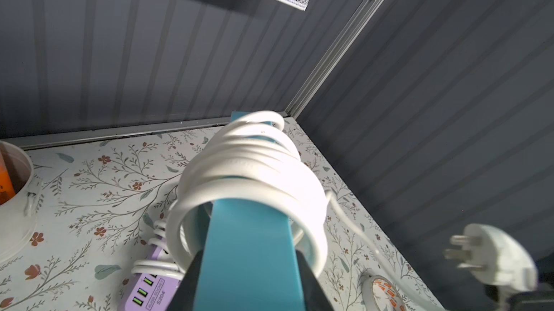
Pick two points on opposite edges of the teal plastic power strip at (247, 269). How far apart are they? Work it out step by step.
Real span ≈ 2.8 cm
Edges: (200, 269), (298, 269)
Span in pixels = 298 - 200 = 98 px
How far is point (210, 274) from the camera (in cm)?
6.7
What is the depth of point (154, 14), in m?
0.39
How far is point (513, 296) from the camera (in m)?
0.16
